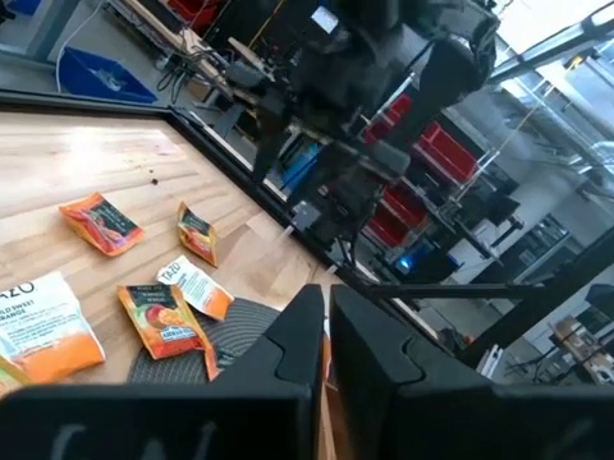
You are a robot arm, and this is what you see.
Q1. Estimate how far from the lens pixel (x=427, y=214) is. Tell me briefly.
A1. The range from the camera to pixel (x=427, y=214) is 4.439 m.

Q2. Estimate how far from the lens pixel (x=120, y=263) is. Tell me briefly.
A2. The range from the camera to pixel (x=120, y=263) is 0.373 m.

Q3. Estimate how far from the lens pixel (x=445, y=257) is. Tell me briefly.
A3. The range from the camera to pixel (x=445, y=257) is 4.273 m.

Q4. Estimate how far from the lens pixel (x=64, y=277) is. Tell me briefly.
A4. The range from the camera to pixel (x=64, y=277) is 0.314 m.

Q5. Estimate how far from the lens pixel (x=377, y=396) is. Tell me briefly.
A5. The range from the camera to pixel (x=377, y=396) is 0.069 m.

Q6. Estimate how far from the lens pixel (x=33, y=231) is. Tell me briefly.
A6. The range from the camera to pixel (x=33, y=231) is 0.326 m.

